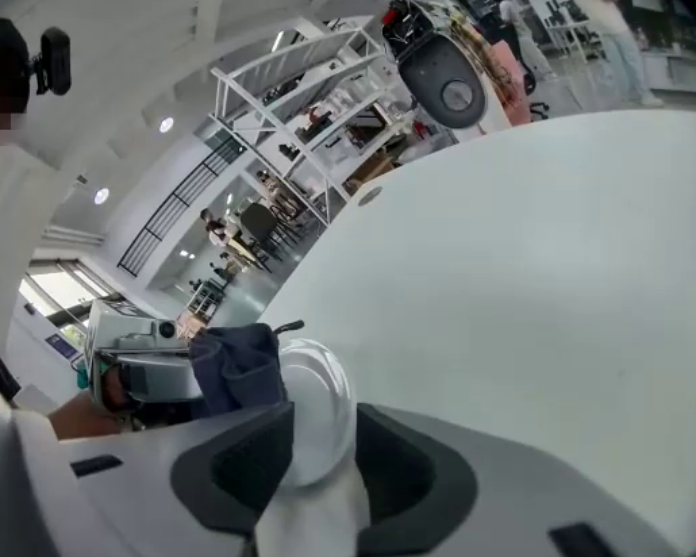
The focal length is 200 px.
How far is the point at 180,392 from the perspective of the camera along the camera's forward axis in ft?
0.29

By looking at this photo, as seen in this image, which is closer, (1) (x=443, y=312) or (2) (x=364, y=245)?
(1) (x=443, y=312)

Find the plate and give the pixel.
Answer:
[316, 413]

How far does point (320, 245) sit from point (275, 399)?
1.167ft

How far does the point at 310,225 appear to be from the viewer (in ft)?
11.32

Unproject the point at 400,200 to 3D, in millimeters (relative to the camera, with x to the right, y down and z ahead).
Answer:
(85, -124, 317)

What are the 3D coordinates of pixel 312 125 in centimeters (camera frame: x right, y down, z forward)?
(-26.9, -134.6, 156.0)

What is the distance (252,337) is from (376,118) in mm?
7846

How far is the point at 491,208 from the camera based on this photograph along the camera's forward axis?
0.603ft

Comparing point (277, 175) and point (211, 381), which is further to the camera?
point (277, 175)

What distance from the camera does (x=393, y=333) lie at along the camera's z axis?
0.553 feet

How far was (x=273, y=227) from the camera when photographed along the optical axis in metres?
2.71

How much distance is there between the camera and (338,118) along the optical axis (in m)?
1.70

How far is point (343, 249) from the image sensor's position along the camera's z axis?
0.34 meters

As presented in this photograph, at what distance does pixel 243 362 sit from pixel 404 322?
0.13 meters

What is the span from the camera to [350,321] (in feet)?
0.70

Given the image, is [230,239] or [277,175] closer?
[277,175]

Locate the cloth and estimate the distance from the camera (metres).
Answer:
(237, 362), 0.103 metres

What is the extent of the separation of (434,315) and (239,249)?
10.374ft
